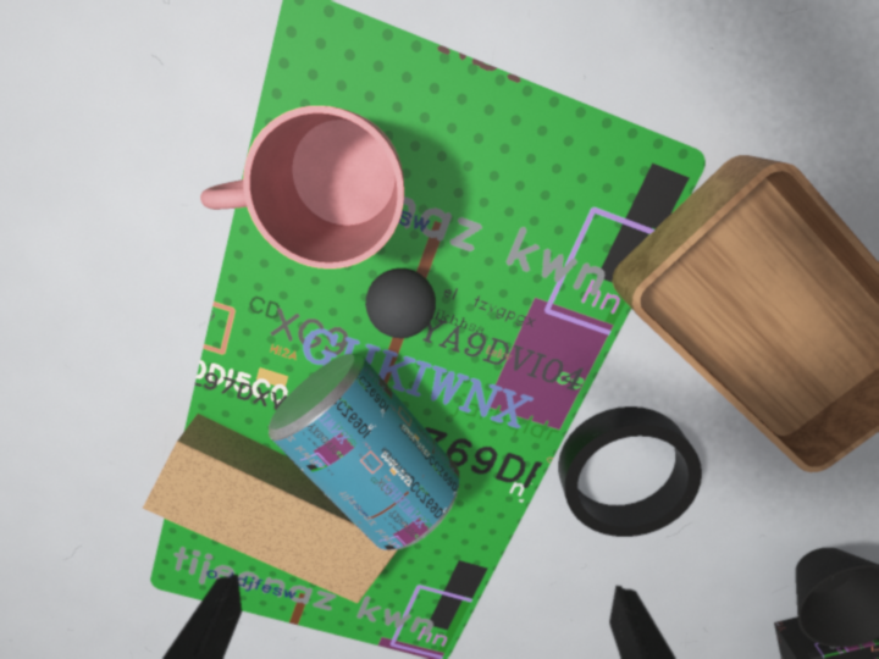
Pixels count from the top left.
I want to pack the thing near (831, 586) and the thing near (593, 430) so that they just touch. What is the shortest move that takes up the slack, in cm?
11.0
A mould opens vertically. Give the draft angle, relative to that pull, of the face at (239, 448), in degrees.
0
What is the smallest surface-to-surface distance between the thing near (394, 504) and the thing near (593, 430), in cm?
7.5
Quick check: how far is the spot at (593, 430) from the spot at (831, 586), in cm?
25.7
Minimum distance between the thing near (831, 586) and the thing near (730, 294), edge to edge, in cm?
9.5
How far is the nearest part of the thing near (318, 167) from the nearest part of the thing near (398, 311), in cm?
2.4
